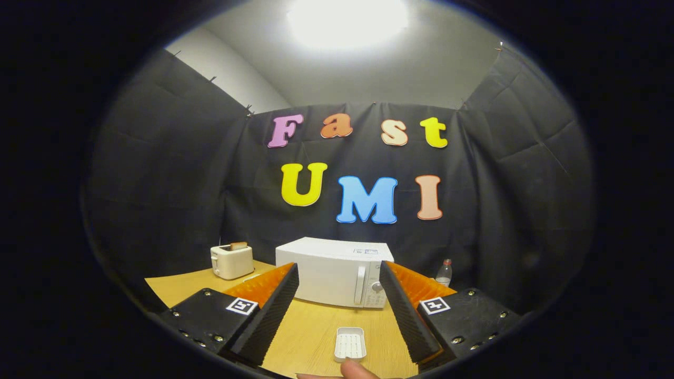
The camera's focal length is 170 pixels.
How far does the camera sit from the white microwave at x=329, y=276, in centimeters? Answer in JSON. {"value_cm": 49.1}
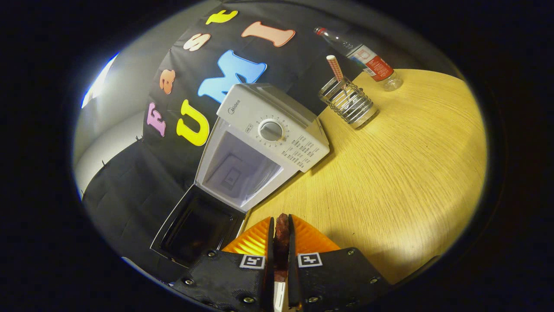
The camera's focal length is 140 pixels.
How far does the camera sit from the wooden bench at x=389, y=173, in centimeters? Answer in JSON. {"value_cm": 13.3}
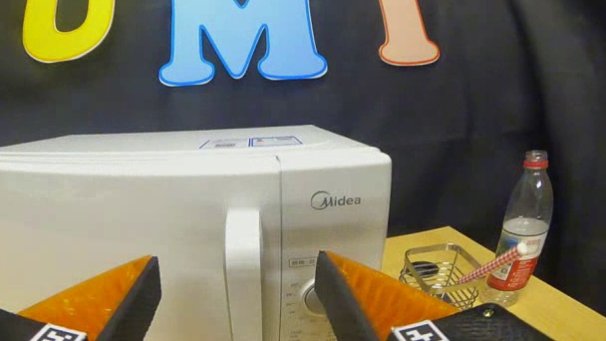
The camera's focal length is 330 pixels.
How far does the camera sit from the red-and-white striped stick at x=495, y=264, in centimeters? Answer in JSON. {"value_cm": 25.6}
